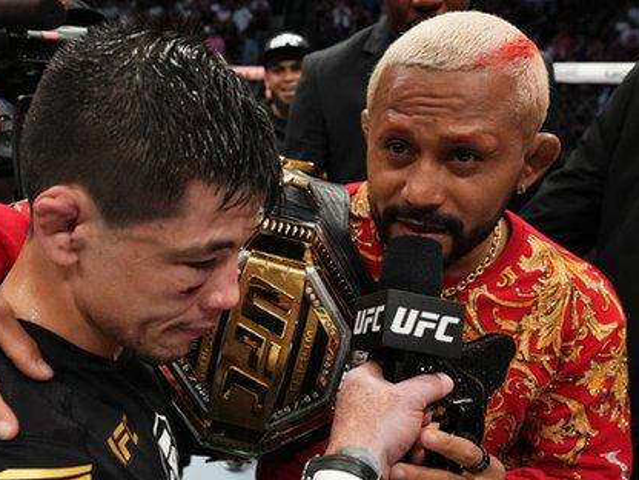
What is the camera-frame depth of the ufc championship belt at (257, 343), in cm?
96.8
